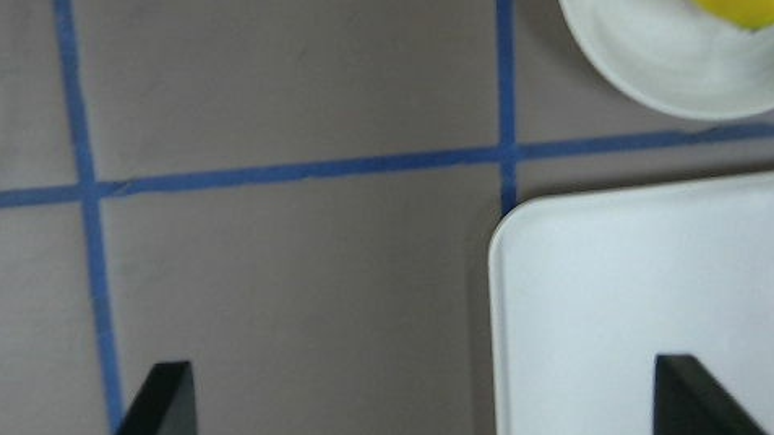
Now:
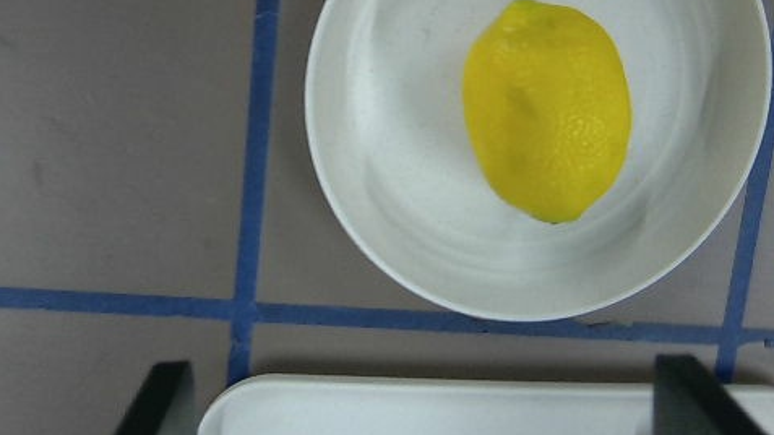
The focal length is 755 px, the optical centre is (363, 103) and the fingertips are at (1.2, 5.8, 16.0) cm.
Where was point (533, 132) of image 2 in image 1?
out of view
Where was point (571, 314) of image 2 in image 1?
out of view
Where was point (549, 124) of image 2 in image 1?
out of view
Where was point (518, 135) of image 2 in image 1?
out of view
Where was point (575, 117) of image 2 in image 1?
out of view
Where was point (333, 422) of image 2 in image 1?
[589, 232]
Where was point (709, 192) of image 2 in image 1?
out of view
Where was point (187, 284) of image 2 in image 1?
[463, 138]
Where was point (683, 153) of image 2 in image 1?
out of view
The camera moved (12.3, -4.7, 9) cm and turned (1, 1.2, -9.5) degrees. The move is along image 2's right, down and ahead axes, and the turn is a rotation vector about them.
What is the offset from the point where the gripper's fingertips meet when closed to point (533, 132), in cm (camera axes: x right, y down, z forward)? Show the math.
Same point in image 1: out of view, so can't triangulate
Estimated depth ≈ 27.4 cm
Right of the camera = (x - centre x) * depth / focal length = (533 - 363) * 27.4 / 755 = 6.2 cm
Down from the camera = (y - centre y) * depth / focal length = (132 - 103) * 27.4 / 755 = 1.1 cm
From the fingertips = (right, down, depth) - fingertips = (6.2, 1.1, 27.4) - (1.2, 5.8, 16.0) = (5.0, -4.7, 11.4) cm
Is that point where the fingertips would close? no
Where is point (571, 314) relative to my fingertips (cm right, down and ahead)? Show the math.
Same point in image 1: out of view, so can't triangulate
Estimated depth ≈ 32.9 cm
Right of the camera = (x - centre x) * depth / focal length = (571 - 363) * 32.9 / 755 = 9.1 cm
Down from the camera = (y - centre y) * depth / focal length = (314 - 103) * 32.9 / 755 = 9.2 cm
From the fingertips = (right, down, depth) - fingertips = (9.1, 9.2, 32.9) - (1.2, 5.8, 16.0) = (7.9, 3.4, 16.9) cm
Is that point where the fingertips would close? no
